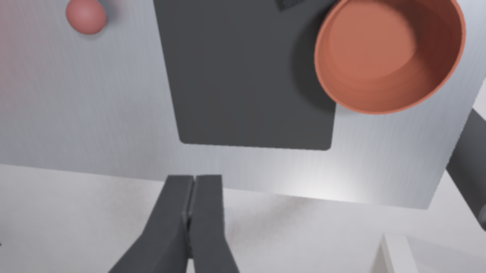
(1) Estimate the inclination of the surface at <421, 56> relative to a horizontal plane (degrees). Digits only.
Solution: 63
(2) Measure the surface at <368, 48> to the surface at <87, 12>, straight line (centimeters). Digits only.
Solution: 29.5
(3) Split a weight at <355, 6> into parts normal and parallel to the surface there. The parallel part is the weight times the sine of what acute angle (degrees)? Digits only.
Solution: 0
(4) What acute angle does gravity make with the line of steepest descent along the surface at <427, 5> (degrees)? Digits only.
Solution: 25
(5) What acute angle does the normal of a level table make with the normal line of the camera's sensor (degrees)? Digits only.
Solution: 34
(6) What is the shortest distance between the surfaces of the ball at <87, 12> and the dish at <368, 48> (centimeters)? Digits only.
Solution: 22.7
